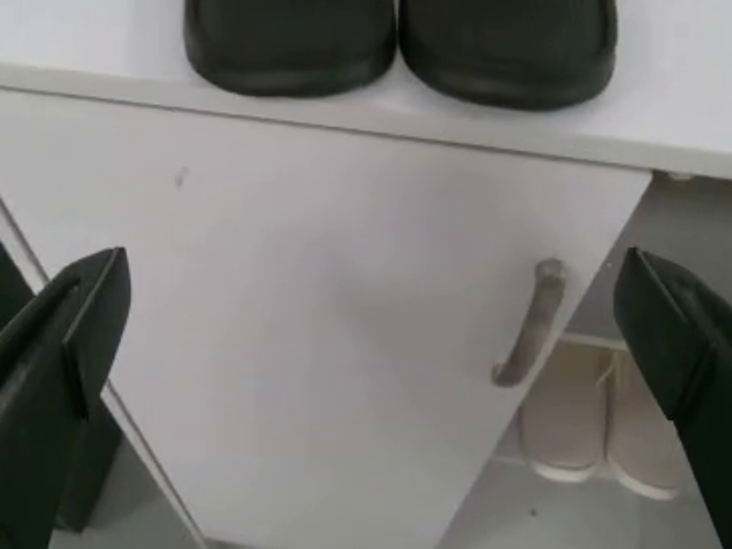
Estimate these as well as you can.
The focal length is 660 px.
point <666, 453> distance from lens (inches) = 23
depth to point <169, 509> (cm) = 91
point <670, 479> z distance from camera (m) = 0.58
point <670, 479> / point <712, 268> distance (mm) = 204
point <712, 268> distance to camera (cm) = 50
